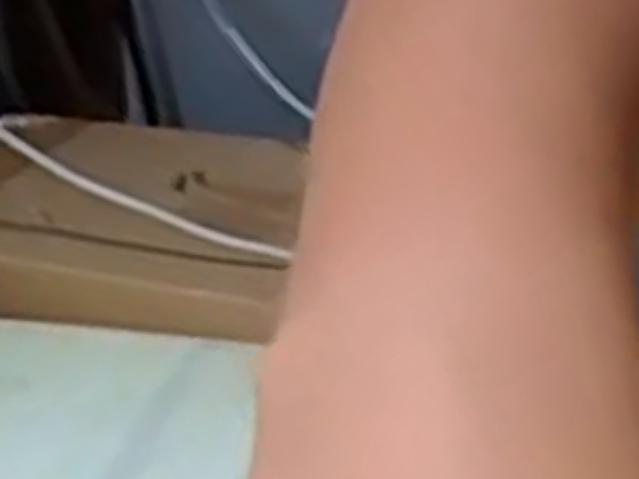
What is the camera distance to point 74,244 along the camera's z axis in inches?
25.97

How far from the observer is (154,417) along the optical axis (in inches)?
21.68

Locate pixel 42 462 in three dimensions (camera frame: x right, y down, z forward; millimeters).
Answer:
(-95, 77, 526)

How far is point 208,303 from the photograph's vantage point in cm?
61.6

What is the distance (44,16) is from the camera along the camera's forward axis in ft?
3.517

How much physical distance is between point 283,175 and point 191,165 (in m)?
0.047

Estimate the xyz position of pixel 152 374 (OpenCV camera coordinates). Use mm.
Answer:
(-63, 51, 584)

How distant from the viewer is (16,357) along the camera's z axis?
23.85 inches

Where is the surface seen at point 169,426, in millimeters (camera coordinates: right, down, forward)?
(-53, 66, 544)

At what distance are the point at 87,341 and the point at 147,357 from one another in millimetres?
31

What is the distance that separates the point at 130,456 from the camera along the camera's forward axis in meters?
0.529

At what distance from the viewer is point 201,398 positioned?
1.848 feet

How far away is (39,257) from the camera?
25.79 inches

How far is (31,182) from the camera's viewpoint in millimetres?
693

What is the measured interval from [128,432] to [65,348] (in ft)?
0.270
